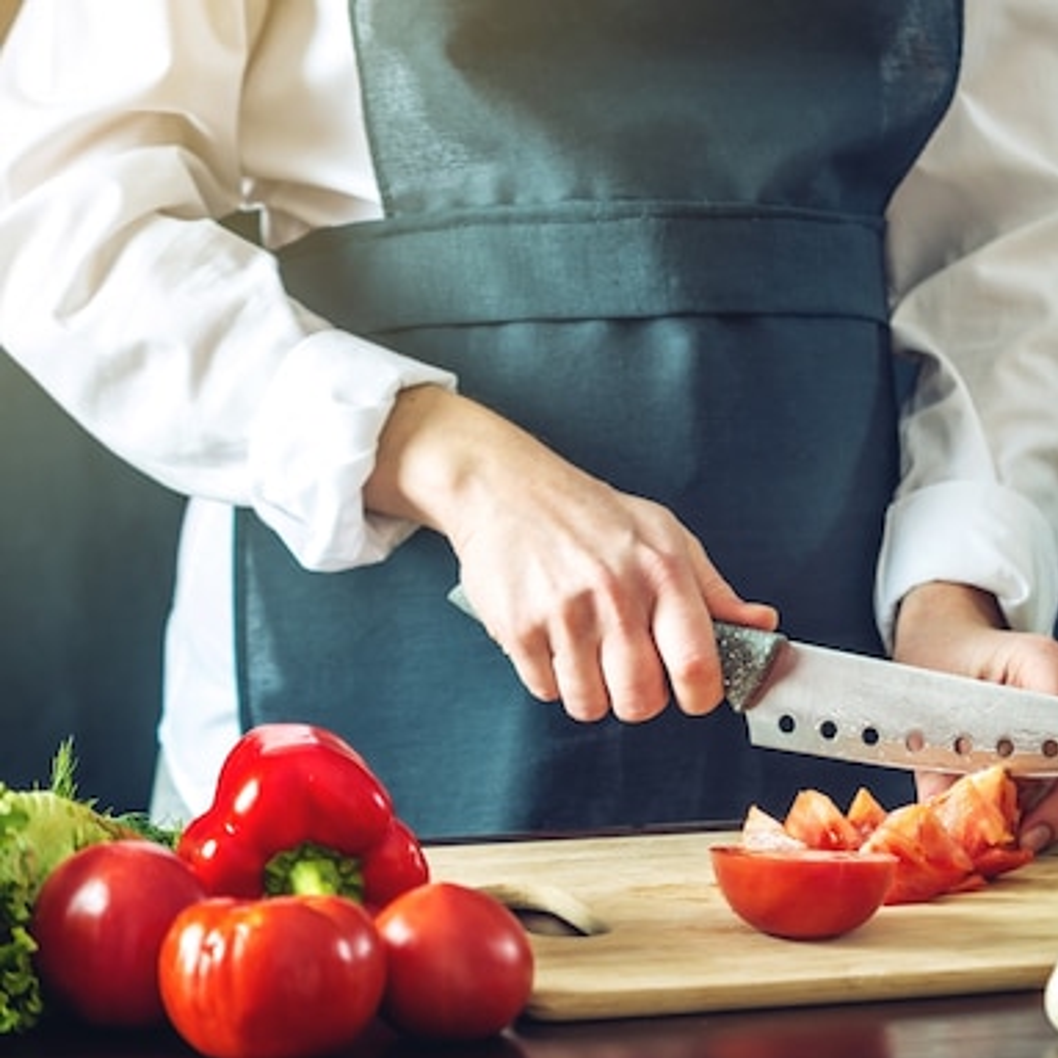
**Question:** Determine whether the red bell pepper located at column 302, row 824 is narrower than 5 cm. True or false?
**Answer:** False.

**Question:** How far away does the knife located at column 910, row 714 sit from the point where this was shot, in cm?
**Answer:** 188.8 cm.

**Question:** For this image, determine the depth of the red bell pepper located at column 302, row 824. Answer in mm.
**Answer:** 1653 mm.

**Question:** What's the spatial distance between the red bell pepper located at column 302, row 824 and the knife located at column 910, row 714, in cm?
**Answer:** 33.8 cm.

